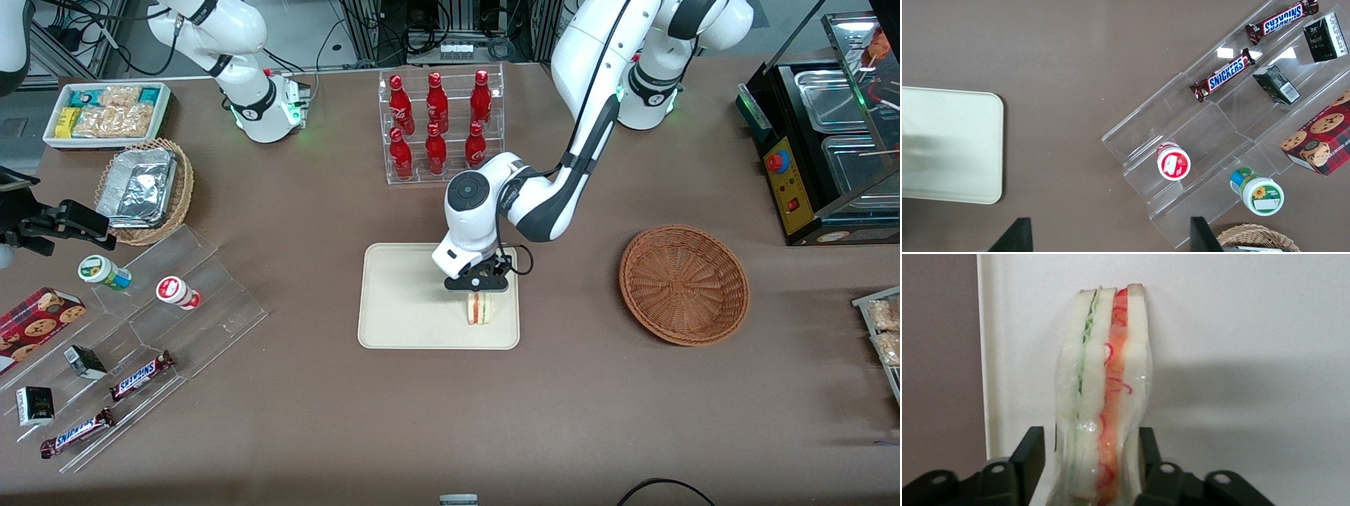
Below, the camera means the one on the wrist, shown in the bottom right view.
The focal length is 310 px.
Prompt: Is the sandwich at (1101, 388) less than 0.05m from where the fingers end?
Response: Yes

